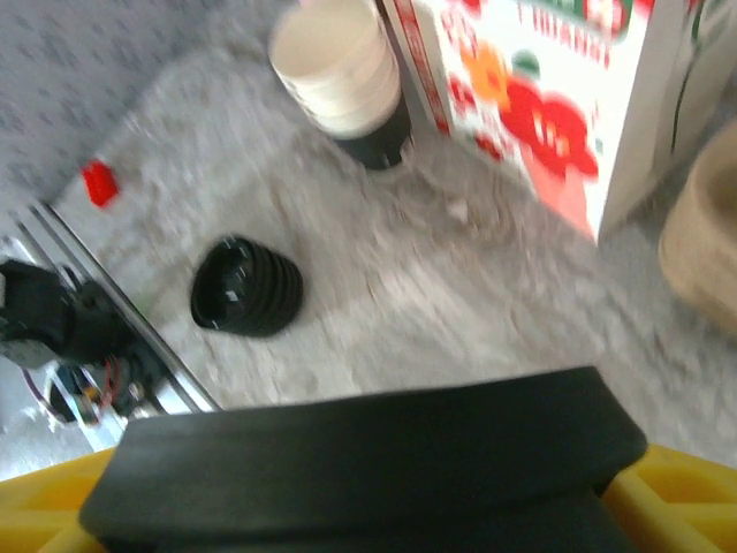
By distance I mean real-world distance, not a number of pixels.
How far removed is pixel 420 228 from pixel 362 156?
0.287 feet

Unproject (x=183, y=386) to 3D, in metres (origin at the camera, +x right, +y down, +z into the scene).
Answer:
(-0.196, 0.115, 0.470)

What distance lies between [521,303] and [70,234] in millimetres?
605

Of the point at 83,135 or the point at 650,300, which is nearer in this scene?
the point at 650,300

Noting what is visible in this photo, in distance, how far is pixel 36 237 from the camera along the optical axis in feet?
2.13

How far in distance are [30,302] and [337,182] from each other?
0.31m

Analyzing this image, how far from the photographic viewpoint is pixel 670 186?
1.186 feet

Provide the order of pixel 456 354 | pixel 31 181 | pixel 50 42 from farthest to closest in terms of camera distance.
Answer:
pixel 31 181 > pixel 50 42 > pixel 456 354

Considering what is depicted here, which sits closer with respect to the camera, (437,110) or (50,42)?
(437,110)

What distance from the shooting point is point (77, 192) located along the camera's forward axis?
648 millimetres

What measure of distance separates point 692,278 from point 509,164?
0.18m

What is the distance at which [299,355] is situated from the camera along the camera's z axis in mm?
432

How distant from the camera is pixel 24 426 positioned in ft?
1.75

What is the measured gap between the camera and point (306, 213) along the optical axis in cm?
48.4

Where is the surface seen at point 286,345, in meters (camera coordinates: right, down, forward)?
(-0.082, 0.067, 0.441)

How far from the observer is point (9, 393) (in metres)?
0.56

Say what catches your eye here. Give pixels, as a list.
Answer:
- black lid [369, 444]

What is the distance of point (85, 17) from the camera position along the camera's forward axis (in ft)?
1.99
